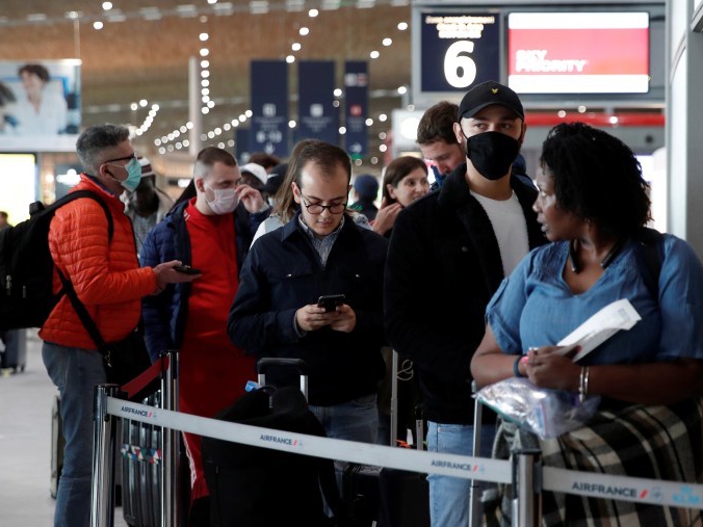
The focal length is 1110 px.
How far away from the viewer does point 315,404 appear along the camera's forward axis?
144 inches

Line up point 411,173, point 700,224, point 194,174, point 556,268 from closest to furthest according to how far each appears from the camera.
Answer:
point 556,268, point 700,224, point 194,174, point 411,173

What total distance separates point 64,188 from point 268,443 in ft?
52.4

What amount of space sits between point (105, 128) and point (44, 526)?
2.27 m

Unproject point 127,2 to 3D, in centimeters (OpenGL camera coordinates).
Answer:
(-423, 493, -2095)

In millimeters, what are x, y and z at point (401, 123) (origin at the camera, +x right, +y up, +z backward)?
(687, 1913, -15062)

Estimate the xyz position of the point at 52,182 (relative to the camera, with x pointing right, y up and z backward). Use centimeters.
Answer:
(-638, 173, -2369)

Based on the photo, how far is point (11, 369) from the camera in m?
12.6

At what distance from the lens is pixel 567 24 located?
24.2ft

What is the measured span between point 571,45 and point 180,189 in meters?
20.8

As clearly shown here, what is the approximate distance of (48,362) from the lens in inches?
178

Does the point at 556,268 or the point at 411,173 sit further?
the point at 411,173

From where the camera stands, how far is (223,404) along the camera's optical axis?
484cm

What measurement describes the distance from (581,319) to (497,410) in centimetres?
27

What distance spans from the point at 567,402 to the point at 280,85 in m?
23.4

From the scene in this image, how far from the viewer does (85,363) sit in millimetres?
4480

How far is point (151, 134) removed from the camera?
5013 cm

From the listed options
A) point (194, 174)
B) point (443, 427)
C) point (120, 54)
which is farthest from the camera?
point (120, 54)

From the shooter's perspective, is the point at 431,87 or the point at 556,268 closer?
the point at 556,268

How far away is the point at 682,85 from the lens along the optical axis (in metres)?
4.36

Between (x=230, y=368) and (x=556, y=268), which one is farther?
(x=230, y=368)

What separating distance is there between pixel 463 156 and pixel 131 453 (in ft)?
6.00

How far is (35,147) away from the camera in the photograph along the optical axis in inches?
765
